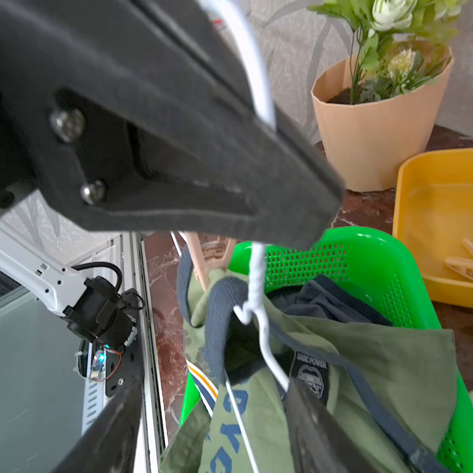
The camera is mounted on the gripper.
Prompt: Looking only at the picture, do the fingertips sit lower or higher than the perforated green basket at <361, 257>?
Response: lower

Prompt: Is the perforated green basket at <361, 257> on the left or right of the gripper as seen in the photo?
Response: right

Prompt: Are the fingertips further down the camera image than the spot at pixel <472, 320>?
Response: yes

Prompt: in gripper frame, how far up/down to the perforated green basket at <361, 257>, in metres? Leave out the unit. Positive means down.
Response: 0.100

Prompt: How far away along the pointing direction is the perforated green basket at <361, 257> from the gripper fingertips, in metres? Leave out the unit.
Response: 0.261

